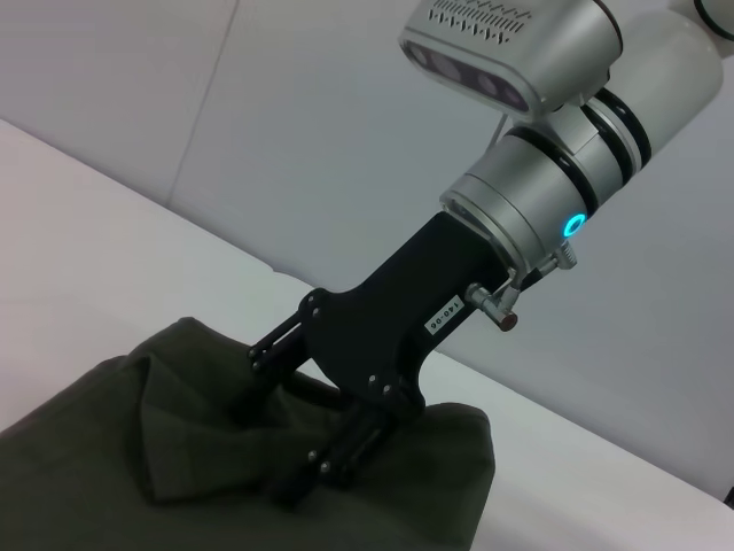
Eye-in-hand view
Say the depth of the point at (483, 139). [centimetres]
I'd estimate 79.5 cm.
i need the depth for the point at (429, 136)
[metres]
Roughly 0.815 m from the viewpoint.
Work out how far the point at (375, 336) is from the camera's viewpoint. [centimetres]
33.6 cm or so.
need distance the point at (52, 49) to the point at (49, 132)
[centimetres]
11.3 cm
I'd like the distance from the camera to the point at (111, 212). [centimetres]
I'd say 81.9 cm.
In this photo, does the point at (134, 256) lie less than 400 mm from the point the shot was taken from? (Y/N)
N.
